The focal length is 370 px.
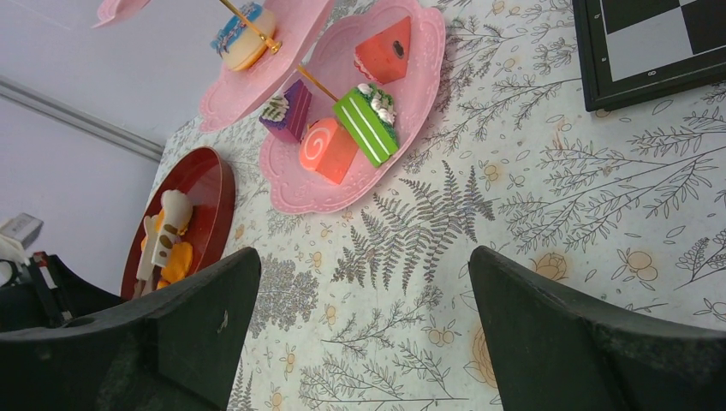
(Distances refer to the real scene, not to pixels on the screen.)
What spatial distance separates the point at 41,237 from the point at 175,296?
80.3 centimetres

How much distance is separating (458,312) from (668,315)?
0.112m

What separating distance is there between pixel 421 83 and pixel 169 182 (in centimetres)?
52.5

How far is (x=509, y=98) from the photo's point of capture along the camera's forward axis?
0.926 ft

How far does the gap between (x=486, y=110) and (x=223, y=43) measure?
0.251 metres

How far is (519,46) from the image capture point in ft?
0.962

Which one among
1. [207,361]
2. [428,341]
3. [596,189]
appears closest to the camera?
[207,361]

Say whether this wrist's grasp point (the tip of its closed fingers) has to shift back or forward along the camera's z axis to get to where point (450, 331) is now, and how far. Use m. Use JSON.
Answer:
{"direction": "forward", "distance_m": 0.099}

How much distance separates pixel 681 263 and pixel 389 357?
7.29 inches

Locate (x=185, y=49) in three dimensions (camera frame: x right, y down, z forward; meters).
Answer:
(-0.301, -0.267, 0.609)

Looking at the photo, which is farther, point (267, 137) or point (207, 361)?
point (267, 137)

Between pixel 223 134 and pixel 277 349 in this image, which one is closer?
pixel 277 349

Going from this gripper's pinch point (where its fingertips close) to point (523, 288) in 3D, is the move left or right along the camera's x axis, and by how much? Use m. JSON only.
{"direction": "right", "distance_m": 0.043}

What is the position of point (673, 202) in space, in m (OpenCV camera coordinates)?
(0.162, -0.004, 0.193)

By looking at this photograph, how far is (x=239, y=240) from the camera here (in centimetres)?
47.1

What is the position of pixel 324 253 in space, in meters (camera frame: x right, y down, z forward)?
(-0.040, 0.042, 0.356)

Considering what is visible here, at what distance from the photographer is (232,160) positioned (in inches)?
22.44

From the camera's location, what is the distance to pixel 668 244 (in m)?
0.188

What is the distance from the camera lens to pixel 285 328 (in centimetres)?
35.6

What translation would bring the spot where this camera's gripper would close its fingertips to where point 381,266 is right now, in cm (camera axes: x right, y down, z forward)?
(1.3, 2.9, 15.7)

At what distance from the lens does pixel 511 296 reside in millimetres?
107

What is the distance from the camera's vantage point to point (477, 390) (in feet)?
0.733

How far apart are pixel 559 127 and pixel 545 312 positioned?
20.0 centimetres

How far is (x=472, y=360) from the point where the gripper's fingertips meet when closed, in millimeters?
131

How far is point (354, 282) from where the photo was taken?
0.320m

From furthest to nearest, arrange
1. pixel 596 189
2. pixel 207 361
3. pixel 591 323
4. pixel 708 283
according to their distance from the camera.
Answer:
pixel 596 189 > pixel 708 283 > pixel 207 361 > pixel 591 323

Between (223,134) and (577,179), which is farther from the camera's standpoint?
(223,134)
